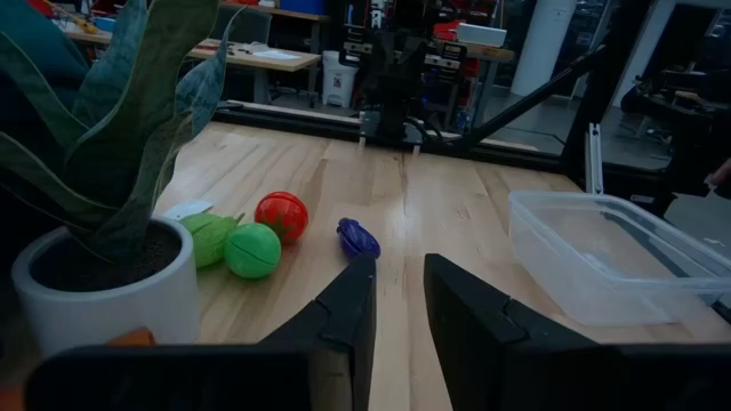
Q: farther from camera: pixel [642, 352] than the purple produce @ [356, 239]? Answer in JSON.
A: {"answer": false}
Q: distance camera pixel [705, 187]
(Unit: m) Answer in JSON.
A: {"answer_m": 0.746}
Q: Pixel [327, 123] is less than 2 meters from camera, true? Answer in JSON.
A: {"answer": true}
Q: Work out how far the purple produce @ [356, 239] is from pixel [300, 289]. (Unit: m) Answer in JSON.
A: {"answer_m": 0.075}
